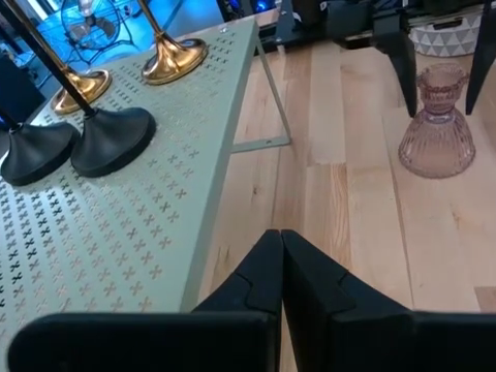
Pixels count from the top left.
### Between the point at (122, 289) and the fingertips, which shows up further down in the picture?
the point at (122, 289)

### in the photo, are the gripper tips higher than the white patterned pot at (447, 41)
no

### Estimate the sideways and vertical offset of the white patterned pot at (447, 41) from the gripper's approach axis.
9.2 in to the right; 3.5 in up

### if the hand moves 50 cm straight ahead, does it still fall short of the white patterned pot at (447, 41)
no

